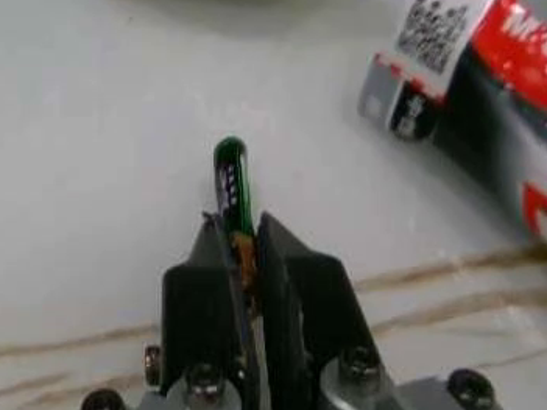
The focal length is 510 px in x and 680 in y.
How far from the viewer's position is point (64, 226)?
142mm

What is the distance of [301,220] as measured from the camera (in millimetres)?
150

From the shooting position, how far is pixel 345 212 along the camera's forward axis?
0.153 m

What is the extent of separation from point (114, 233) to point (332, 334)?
0.072 metres

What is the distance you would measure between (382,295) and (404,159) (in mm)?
43

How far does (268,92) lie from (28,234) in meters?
0.090

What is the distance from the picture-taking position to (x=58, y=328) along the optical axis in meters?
0.122

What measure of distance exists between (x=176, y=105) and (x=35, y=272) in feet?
0.225

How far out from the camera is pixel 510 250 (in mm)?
151

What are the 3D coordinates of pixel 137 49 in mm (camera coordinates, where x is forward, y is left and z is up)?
(197, 54, 46)

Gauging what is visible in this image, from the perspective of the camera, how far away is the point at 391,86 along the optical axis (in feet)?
0.569

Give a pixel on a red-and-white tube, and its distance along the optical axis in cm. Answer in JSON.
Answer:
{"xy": [536, 86], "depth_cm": 15.2}

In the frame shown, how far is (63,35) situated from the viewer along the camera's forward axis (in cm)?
20.1

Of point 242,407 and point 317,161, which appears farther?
point 317,161

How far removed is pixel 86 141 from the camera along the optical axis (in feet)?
0.540

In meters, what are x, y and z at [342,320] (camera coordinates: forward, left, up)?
(0.103, -0.013, -0.017)

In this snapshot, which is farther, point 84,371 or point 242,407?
point 84,371

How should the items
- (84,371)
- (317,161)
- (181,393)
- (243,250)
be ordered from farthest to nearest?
(317,161) > (243,250) > (84,371) > (181,393)
